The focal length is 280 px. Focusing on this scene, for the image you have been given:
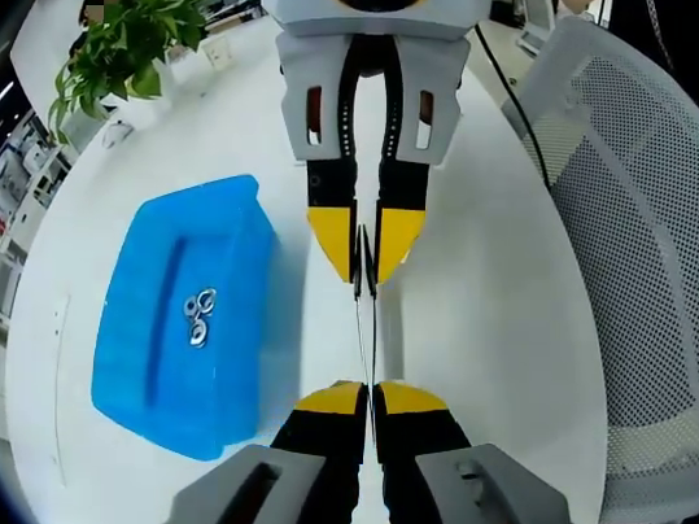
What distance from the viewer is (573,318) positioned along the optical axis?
0.136 m

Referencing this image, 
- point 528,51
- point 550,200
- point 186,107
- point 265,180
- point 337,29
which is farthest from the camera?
point 528,51

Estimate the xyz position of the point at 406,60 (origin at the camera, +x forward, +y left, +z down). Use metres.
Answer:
(0.092, -0.023, -0.086)

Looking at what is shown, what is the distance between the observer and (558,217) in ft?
0.569

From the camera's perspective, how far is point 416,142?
0.362 feet

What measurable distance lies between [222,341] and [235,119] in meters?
0.317

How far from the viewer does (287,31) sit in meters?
0.085

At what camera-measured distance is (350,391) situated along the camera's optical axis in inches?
4.10

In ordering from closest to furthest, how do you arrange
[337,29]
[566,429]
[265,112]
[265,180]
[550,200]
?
[337,29] → [566,429] → [550,200] → [265,180] → [265,112]

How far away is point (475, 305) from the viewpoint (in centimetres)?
15.5

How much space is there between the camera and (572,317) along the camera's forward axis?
0.137m

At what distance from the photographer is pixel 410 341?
0.498ft

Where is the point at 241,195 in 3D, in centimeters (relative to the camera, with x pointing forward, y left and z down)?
(17.2, 7.3, -4.5)

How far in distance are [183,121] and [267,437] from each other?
479 millimetres

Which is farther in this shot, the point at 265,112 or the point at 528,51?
the point at 528,51

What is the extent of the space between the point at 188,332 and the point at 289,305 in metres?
0.084

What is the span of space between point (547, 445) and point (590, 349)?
2.78 inches

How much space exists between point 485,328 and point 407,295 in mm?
53

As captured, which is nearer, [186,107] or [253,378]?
[253,378]

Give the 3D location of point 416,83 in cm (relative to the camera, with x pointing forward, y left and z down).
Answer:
(9.7, -2.8, -7.7)

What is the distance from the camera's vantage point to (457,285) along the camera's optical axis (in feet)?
0.536

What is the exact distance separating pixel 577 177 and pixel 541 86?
108mm

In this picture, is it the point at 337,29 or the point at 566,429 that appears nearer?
the point at 337,29
